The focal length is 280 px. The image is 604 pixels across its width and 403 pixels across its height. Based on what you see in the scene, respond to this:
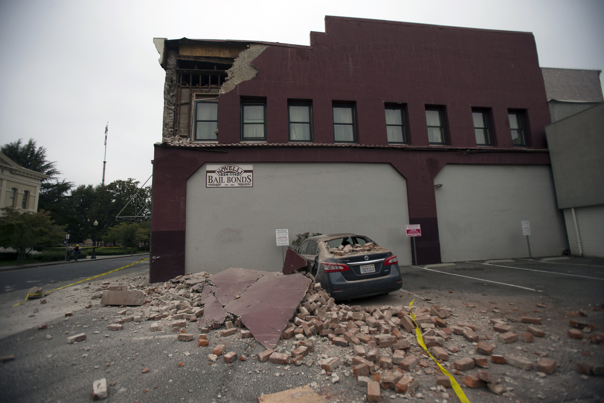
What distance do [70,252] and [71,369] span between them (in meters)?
30.4

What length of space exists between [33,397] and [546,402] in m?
4.87

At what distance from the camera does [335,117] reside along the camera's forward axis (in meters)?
12.4

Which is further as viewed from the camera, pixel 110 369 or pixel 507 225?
pixel 507 225

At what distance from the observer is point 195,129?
11.6m

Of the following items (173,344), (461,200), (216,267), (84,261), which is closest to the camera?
(173,344)

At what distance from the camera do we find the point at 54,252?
1211cm

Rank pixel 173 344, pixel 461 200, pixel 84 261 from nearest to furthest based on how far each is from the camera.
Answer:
1. pixel 173 344
2. pixel 461 200
3. pixel 84 261

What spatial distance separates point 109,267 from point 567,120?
85.4ft

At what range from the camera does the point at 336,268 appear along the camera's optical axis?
5.55 meters

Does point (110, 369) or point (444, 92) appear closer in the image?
point (110, 369)

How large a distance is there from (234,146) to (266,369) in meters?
9.05

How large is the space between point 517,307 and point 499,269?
5449 mm

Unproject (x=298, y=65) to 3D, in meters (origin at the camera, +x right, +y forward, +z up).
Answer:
(-0.15, 12.01, 5.90)

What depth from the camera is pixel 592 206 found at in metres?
11.2

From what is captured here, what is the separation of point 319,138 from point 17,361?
34.1ft

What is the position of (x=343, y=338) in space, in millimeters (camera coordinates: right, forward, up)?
(583, 3889, -1924)

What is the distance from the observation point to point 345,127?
40.5 feet

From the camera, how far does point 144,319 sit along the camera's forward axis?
543 centimetres

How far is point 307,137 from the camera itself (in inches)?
473

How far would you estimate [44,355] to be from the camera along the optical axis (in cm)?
381

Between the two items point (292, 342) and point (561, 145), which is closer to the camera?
point (292, 342)

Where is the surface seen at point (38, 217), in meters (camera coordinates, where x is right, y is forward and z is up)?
(-6.56, 6.89, -0.41)
